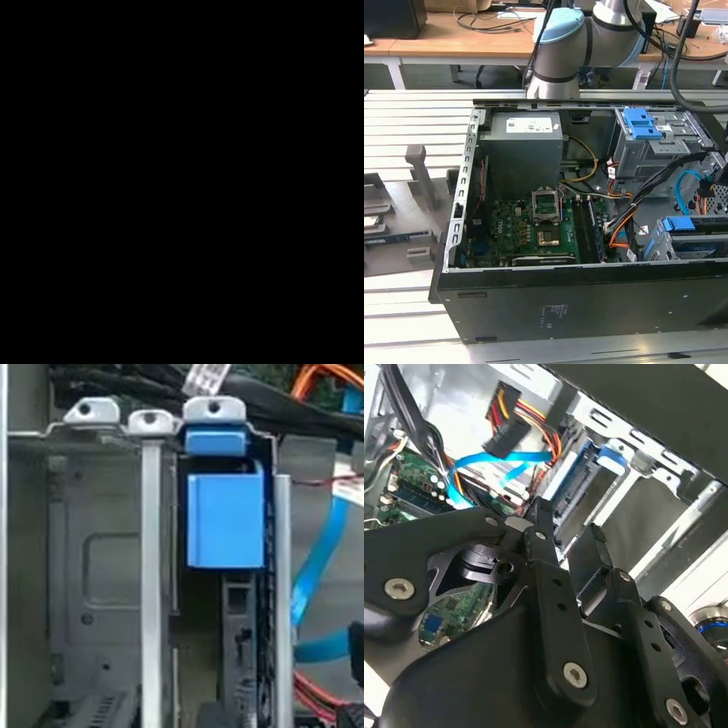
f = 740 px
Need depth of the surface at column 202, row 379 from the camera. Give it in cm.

27.3

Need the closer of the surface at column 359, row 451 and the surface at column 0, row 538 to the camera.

surface at column 0, row 538

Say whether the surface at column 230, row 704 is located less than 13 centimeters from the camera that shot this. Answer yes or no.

no

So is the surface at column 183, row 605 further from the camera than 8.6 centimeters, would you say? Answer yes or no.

yes

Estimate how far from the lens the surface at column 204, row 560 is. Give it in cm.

20.6

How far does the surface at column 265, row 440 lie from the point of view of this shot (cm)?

21.1

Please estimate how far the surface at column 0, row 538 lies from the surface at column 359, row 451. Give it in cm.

16.2

